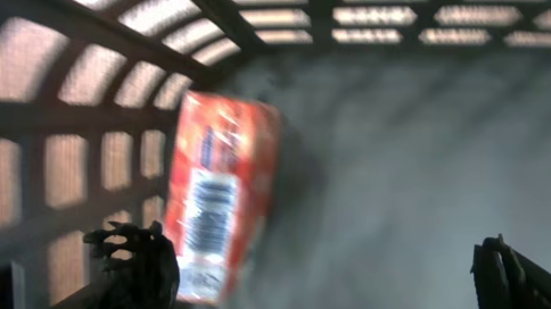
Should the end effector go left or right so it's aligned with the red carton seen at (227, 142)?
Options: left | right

left

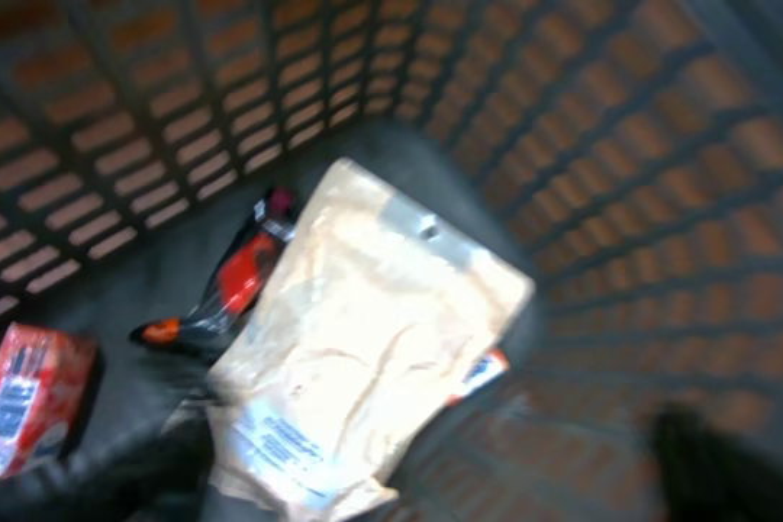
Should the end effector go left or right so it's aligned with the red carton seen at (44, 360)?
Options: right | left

left

